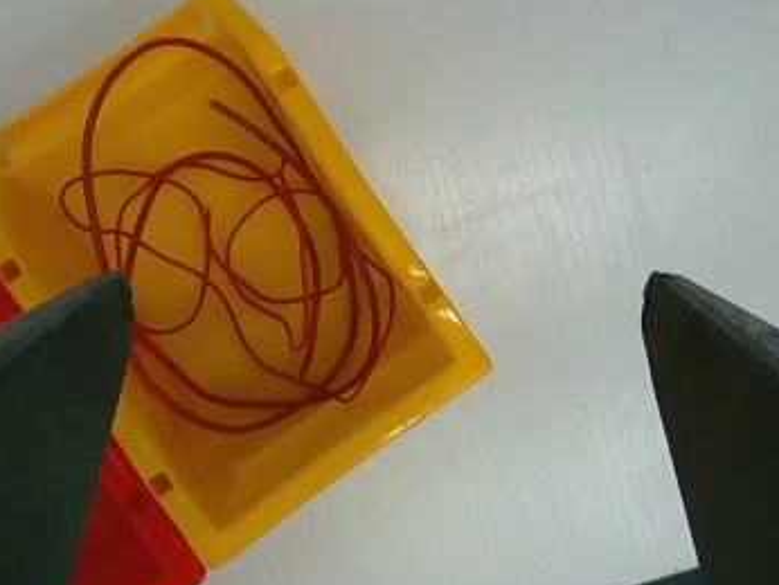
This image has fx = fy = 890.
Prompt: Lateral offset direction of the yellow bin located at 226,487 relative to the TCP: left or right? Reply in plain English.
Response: With the gripper as reference, the yellow bin located at 226,487 sits to the left.

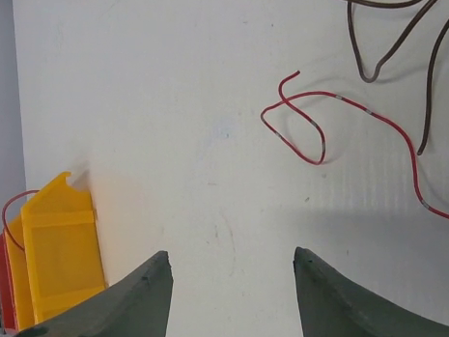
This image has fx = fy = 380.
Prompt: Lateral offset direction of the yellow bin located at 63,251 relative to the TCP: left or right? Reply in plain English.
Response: With the gripper as reference, the yellow bin located at 63,251 sits to the left.

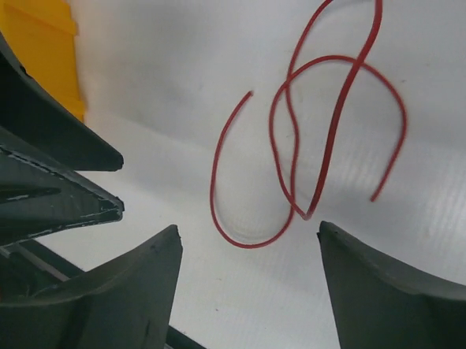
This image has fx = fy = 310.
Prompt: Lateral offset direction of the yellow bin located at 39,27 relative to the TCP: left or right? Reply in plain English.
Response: With the gripper as reference, the yellow bin located at 39,27 sits to the left.

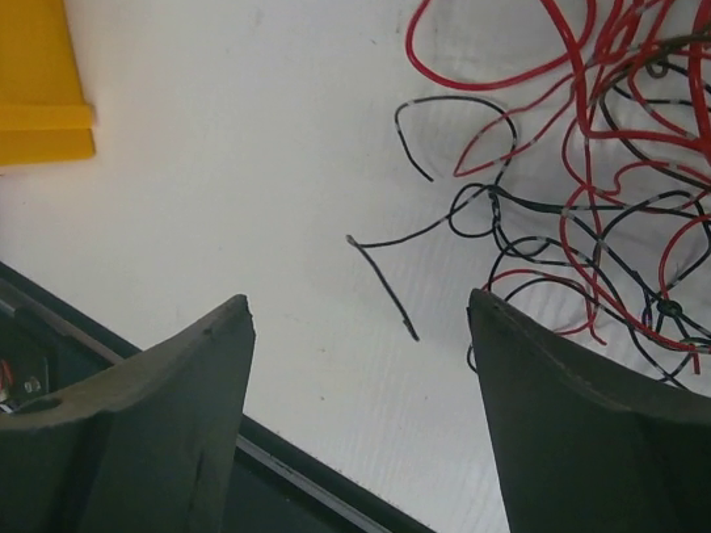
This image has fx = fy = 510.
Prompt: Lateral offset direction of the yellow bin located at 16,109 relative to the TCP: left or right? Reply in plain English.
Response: With the gripper as reference, the yellow bin located at 16,109 sits to the left.

